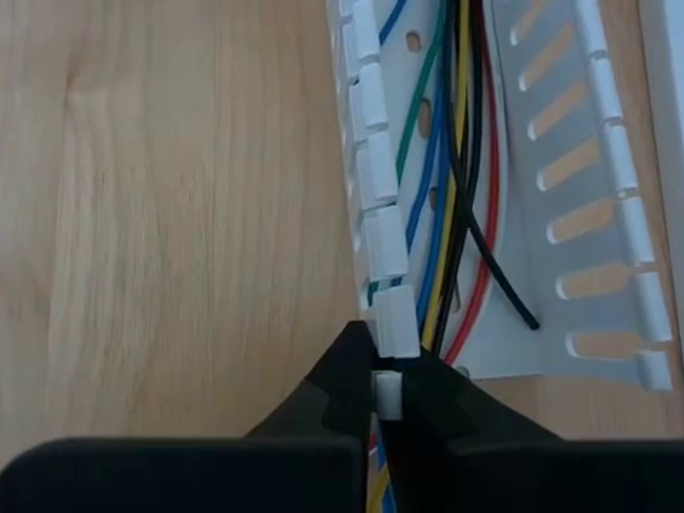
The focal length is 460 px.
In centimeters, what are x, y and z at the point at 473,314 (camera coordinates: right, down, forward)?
(3.6, 1.6, 12.6)

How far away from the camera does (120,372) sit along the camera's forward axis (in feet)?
0.397

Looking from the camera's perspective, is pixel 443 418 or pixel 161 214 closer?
pixel 443 418

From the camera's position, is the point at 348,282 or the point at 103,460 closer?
the point at 103,460

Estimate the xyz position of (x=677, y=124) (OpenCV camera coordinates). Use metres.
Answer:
(0.104, -0.041, 0.144)

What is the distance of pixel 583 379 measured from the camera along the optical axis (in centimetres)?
12.9

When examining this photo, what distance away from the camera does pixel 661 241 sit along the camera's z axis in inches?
5.49

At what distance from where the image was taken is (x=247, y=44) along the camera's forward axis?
0.463 feet

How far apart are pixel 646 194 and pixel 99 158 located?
0.164 m

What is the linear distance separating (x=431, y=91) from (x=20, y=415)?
14.4cm

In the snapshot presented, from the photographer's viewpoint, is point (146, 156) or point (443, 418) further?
point (146, 156)

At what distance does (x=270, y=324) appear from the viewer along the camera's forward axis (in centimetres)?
12.6

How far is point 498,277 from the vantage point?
12.6 cm

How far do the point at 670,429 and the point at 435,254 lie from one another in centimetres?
8.3

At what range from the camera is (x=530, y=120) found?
132 millimetres

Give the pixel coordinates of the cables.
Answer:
(441,185)

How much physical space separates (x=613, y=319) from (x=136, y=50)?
0.493 feet

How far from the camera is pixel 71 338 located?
122mm
